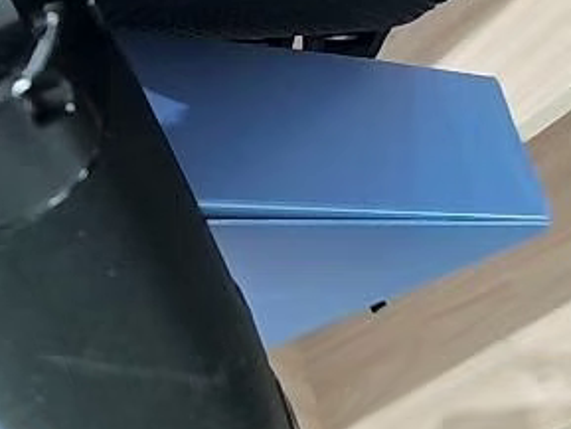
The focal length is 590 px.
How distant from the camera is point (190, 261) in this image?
62 millimetres

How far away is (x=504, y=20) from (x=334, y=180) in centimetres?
31.1

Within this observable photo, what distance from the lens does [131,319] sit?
5.9 cm

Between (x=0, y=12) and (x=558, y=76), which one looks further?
(x=558, y=76)

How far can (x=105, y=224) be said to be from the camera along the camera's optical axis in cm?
5.4

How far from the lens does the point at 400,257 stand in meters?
0.115

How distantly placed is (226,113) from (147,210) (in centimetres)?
4.0

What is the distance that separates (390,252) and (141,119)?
0.212 ft

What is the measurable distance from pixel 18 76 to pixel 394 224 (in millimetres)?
70

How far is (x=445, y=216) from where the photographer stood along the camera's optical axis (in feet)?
0.355

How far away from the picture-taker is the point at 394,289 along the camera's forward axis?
0.124m

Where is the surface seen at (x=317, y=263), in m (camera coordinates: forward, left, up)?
(0.108, -0.005, -0.009)

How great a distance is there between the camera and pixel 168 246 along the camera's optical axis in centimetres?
5.9

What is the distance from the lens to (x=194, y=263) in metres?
0.062

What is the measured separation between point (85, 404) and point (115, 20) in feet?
0.143

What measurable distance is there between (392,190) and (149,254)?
57mm

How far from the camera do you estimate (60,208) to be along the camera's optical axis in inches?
2.01

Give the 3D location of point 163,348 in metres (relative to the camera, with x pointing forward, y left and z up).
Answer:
(0.061, 0.013, -0.014)

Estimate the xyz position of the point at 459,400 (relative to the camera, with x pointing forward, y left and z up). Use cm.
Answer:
(67.3, -17.5, -19.2)
